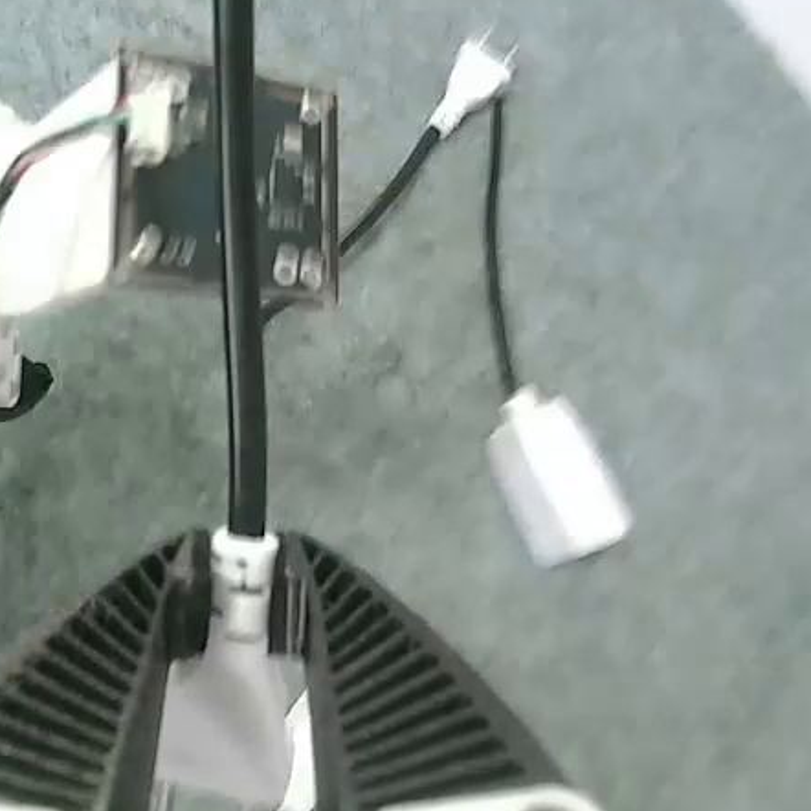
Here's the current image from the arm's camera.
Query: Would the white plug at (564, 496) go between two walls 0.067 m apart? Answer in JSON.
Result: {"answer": true}
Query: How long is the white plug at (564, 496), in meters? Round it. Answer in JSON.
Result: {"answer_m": 0.06}
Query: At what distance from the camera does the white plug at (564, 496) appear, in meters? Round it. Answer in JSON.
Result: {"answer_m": 0.26}
